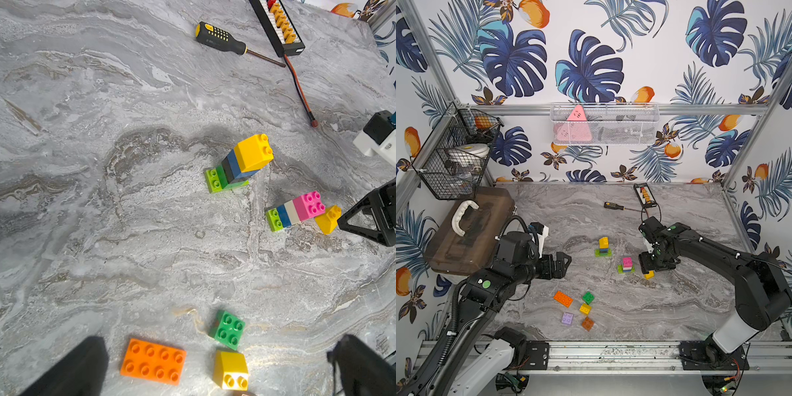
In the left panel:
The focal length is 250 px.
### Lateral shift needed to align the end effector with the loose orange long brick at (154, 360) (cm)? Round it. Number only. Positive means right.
-7

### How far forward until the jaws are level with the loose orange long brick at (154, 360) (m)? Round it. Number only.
0.10

